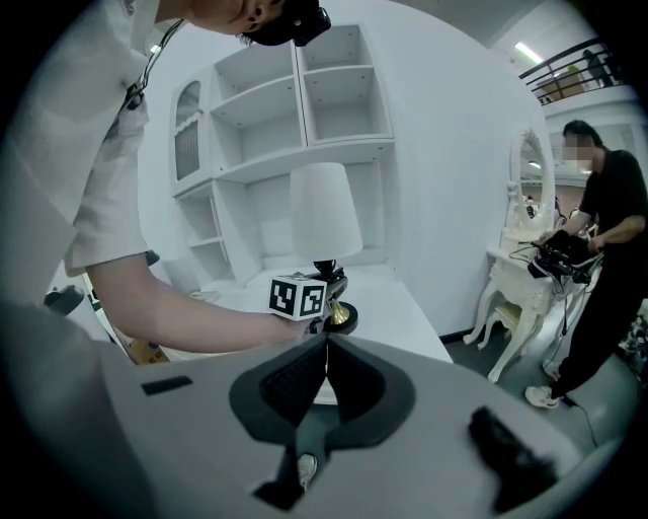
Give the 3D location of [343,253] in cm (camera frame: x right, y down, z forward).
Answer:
(3.3, -0.8, 27.7)

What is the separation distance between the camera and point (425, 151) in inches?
23.74

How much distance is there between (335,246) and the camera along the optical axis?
0.27 m

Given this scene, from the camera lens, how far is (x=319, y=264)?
0.35 meters

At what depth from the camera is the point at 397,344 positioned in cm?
31.6

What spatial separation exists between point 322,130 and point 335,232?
0.68m

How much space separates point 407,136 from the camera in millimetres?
590

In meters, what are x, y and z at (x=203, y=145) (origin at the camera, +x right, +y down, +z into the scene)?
(-0.521, -0.480, 0.457)

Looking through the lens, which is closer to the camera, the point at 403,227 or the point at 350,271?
the point at 403,227

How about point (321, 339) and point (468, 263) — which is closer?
point (321, 339)

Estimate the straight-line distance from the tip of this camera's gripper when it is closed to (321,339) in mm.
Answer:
10

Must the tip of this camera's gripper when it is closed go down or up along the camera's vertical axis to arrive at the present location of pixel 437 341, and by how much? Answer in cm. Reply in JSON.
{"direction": "down", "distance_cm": 14.5}

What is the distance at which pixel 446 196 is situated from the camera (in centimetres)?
66.4

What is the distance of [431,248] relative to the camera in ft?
2.51

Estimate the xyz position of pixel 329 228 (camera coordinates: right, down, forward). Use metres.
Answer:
(0.007, -0.052, 0.266)

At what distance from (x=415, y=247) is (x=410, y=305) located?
459 millimetres

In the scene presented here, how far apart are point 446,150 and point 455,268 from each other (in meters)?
0.68

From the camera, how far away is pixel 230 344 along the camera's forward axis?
0.625 feet

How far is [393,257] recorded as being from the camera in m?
0.64

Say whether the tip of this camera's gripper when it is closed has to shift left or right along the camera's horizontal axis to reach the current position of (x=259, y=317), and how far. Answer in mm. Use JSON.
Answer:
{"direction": "left", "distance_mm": 102}

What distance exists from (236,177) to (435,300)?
1.34 m

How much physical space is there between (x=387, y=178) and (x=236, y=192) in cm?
70.3

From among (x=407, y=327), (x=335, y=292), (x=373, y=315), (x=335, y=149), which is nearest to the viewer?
(x=335, y=292)

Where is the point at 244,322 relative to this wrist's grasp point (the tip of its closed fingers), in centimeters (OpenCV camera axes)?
(-12.0, 4.8, 10.6)

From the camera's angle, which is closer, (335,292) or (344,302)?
(335,292)

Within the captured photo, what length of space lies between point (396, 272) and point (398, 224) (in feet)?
0.66

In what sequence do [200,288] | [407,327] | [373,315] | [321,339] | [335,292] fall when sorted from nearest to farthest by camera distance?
[321,339], [335,292], [407,327], [373,315], [200,288]
